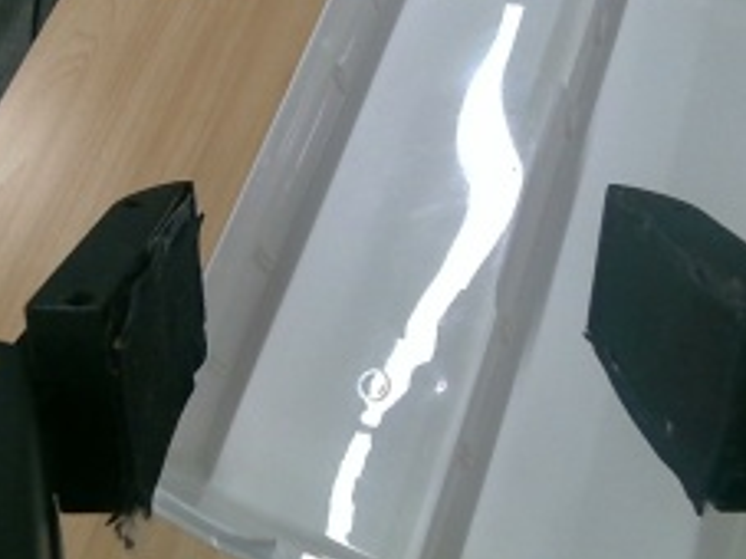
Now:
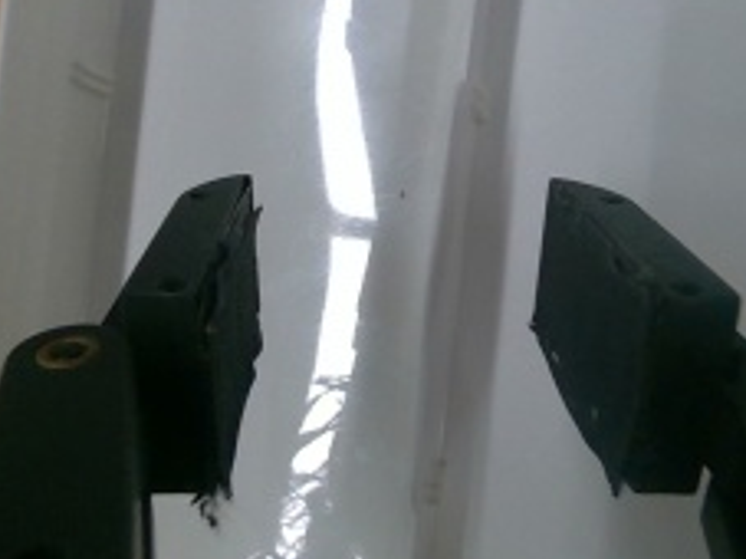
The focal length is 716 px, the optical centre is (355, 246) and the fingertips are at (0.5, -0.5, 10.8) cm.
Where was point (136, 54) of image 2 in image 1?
[368, 74]
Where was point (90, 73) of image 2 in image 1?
[342, 73]
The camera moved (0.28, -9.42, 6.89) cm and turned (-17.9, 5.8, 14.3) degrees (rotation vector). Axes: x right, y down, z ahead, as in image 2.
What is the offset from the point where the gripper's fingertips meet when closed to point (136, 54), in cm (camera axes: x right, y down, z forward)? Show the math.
Same point in image 1: (368, 74)
Lens distortion: small
With the camera's turn undone = (368, 74) rotated by (17.9, -5.8, -14.3) degrees = (212, -179)
Disparity in y = -179 - 54 = -233 px
Pixels from centre = -179 - 246 = -425 px
Depth = (focal length * move down - pixels from centre * move ahead) / disparity = (716 * (-9.42) - (-425) * 6.89) / (-233) = (-6744.72 - (-2928.25)) / (-233) = -3816.47 / (-233) = 16.4 cm
Right of the camera = (x - centre x) * depth / focal length = (136 - 355) * 16.4 / 716 = -5.0 cm
Down from the camera = (y - centre y) * depth / focal length = (54 - 246) * 16.4 / 716 = -4.4 cm
Offset = (right, down, depth) - fingertips = (-5.0, -4.4, 16.4) - (0.5, -0.5, 10.8) = (-5.5, -3.9, 5.6) cm
Would closing now pinch that exact spot? no
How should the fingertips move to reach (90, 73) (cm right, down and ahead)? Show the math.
Same point in image 1: (342, 73)
Lens distortion: small
With the camera's turn undone = (342, 73) rotated by (17.9, -5.8, -14.3) degrees = (183, -173)
Disparity in y = -173 - 73 = -246 px
Pixels from centre = -173 - 246 = -419 px
Depth = (focal length * move down - pixels from centre * move ahead) / disparity = (716 * (-9.42) - (-419) * 6.89) / (-246) = (-6744.72 - (-2886.91)) / (-246) = -3857.81 / (-246) = 15.7 cm
Right of the camera = (x - centre x) * depth / focal length = (90 - 355) * 15.7 / 716 = -5.8 cm
Down from the camera = (y - centre y) * depth / focal length = (73 - 246) * 15.7 / 716 = -3.8 cm
Offset = (right, down, depth) - fingertips = (-5.8, -3.8, 15.7) - (0.5, -0.5, 10.8) = (-6.3, -3.3, 4.9) cm
Would closing now pinch that exact spot? no
